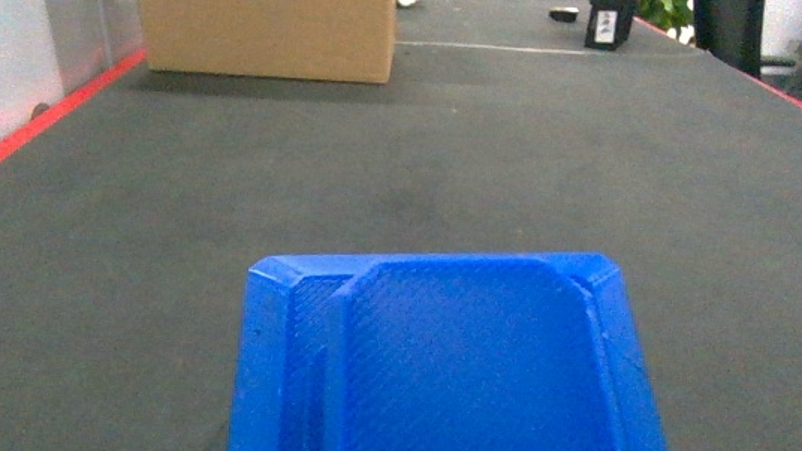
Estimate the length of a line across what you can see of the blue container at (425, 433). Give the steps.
Physical size ≈ 4.7 cm
Opposite edges: (231, 433), (660, 433)
Apparent size = 660 - 231 = 429 px
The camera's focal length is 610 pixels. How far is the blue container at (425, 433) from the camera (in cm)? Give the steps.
Distance from the camera = focal length × physical size / apparent size = 610 × 4.7 / 429 = 6.7 cm
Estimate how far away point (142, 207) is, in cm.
69.7
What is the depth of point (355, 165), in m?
0.818
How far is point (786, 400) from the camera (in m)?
0.462
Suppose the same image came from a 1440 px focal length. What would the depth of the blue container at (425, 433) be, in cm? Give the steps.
Distance from the camera = focal length × physical size / apparent size = 1440 × 4.7 / 429 = 15.8 cm
